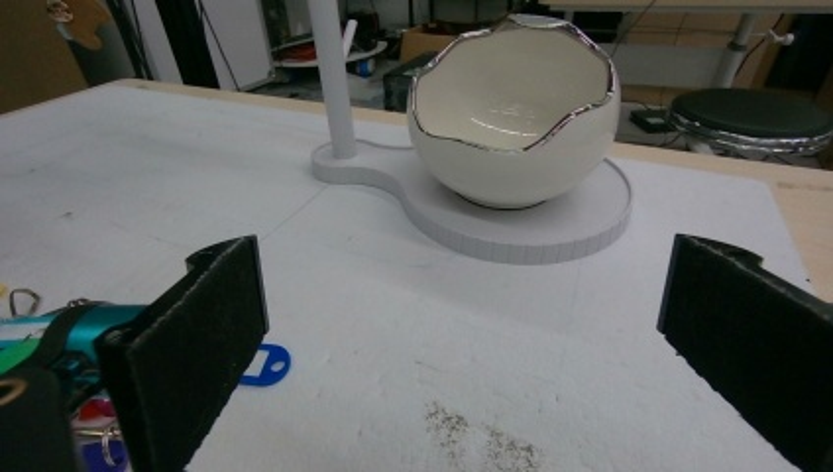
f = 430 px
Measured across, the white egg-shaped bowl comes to 4.9 inches.
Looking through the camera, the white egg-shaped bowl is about 12.5 inches away.
